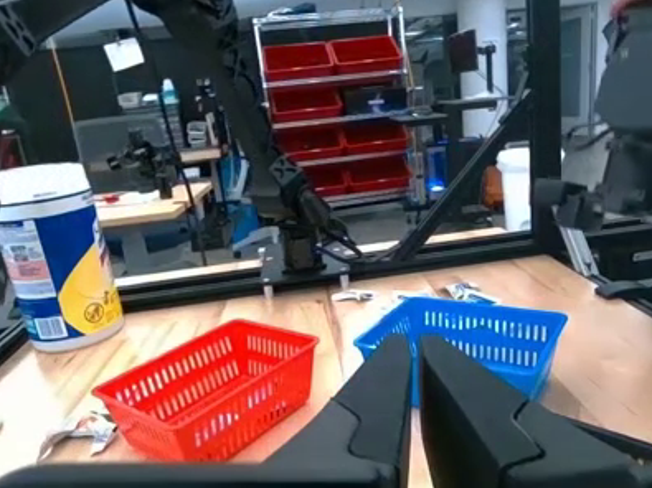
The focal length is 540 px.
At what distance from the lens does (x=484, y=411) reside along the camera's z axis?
69 mm

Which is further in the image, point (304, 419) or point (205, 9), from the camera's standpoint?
point (205, 9)

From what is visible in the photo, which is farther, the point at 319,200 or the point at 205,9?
the point at 319,200

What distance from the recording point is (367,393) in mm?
76

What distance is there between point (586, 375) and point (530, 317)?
0.241ft

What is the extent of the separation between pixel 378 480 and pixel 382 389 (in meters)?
0.042

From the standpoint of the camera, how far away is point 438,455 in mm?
86

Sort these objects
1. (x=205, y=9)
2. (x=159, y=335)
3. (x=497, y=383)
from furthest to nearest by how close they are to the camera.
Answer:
(x=159, y=335) → (x=205, y=9) → (x=497, y=383)

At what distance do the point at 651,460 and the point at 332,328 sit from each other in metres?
0.388

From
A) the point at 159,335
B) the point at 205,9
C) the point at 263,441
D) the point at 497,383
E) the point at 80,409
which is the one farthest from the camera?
the point at 159,335

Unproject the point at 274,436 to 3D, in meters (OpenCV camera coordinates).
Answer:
(-0.040, 0.151, 0.417)

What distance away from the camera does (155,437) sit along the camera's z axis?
384 mm

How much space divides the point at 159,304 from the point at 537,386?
1.864ft

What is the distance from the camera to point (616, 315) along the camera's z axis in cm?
55.7

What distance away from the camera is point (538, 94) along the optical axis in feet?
2.430

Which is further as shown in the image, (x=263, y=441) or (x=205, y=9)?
(x=205, y=9)

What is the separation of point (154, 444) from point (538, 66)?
2.197 ft

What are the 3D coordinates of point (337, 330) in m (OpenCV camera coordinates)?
(0.014, 0.100, 0.613)

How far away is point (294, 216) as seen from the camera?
2.416 ft

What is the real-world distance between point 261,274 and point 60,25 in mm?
406

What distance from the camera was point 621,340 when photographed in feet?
1.646

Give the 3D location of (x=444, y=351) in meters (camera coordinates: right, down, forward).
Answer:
(0.021, 0.019, 0.093)

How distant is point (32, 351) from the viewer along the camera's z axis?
0.691 metres
